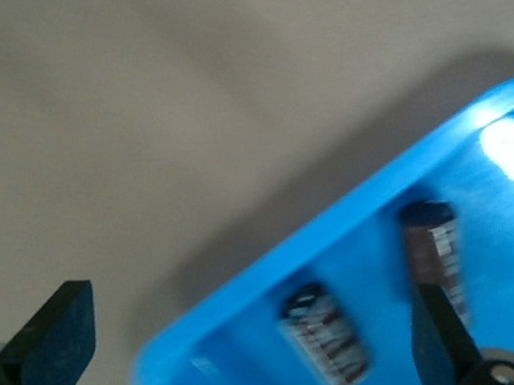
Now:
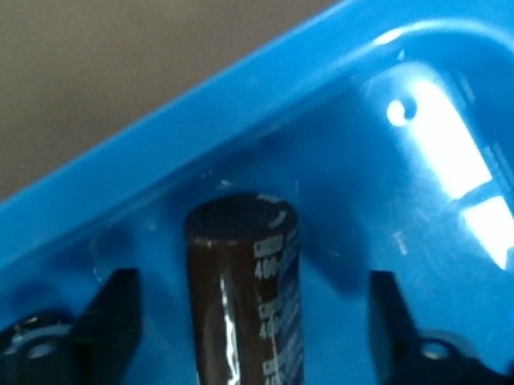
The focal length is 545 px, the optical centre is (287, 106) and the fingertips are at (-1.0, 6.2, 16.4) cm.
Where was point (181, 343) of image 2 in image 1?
[390, 294]
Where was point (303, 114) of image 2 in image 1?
[448, 154]
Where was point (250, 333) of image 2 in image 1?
[440, 273]
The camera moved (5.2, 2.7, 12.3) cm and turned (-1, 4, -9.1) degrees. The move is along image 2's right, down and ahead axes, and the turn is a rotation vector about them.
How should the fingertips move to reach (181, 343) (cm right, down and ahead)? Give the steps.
In image 1: (390, 294)
Lens distortion: small
Without the rotation = (390, 294) rotated by (1, -4, 9.1) degrees = (321, 293)
Shift in x = 321 − 181 = 140 px
Pixels from centre = 321 − 287 = 34 px
Depth = (focal length × move right − pixels from centre × move ahead) ÷ shift = (545 × 5.2 − 34 × 12.3) ÷ 140 = (2834 − 418.2) ÷ 140 = 2415.8 ÷ 140 = 17.3 cm
Right of the camera = (x − centre x) × depth ÷ focal length = (181 − 287) × 17.3 ÷ 545 = -3.4 cm
Down from the camera = (y − centre y) × depth ÷ focal length = (343 − 106) × 17.3 ÷ 545 = 7.5 cm
Offset = (right, down, depth) − fingertips = (-3.4, 7.5, 17.3) − (-1.0, 6.2, 16.4) = (-2.4, 1.3, 0.9) cm
Is that point where the fingertips would close? maybe
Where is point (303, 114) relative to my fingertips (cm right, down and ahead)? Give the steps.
In image 1: (448, 154)
Lens distortion: small
Without the rotation = (448, 154) rotated by (1, -4, 9.1) degrees = (399, 165)
Shift in x = 399 − 303 = 96 px
Pixels from centre = 399 − 287 = 112 px
Depth = (focal length × move right − pixels from centre × move ahead) ÷ shift = (545 × 5.2 − 112 × 12.3) ÷ 96 = (2834 − 1377.6) ÷ 96 = 1456.4 ÷ 96 = 15.2 cm
Right of the camera = (x − centre x) × depth ÷ focal length = (303 − 287) × 15.2 ÷ 545 = 0.4 cm
Down from the camera = (y − centre y) × depth ÷ focal length = (114 − 106) × 15.2 ÷ 545 = 0.2 cm
Offset = (right, down, depth) − fingertips = (0.4, 0.2, 15.2) − (-1.0, 6.2, 16.4) = (1.4, -6.0, -1.2) cm
Is that point where the fingertips would close? no
